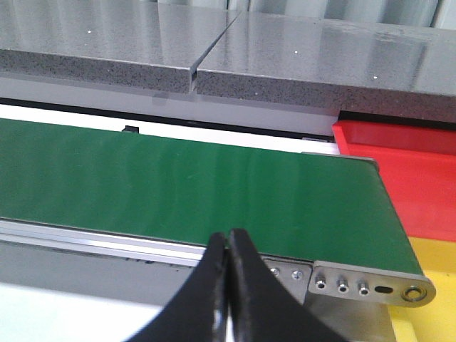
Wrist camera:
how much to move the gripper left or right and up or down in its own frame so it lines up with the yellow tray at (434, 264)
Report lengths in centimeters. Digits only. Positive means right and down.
18.9, 13.2
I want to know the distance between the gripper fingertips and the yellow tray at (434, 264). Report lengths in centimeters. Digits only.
29.0
